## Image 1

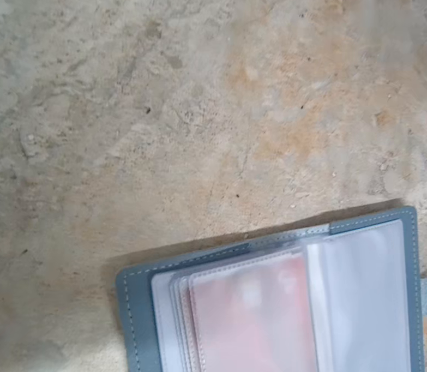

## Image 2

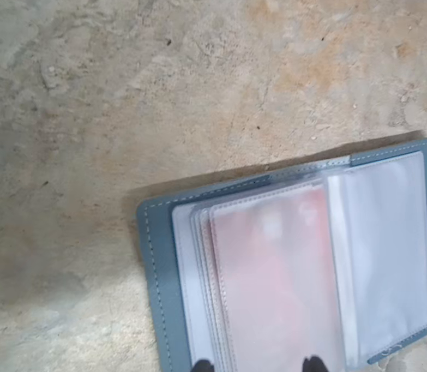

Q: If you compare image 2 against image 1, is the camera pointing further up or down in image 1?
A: up
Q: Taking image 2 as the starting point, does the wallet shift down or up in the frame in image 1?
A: down
